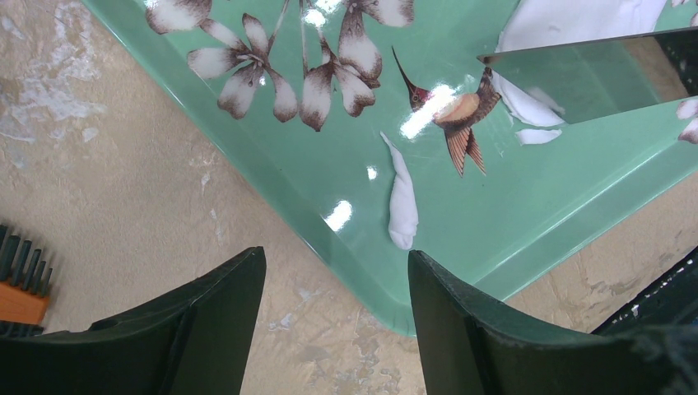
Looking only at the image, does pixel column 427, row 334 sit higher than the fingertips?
no

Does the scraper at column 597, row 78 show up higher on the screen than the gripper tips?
yes

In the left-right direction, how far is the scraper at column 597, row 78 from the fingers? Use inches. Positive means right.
+4.5

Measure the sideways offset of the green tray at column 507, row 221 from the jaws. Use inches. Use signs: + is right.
+4.0

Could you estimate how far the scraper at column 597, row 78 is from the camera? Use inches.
6.1

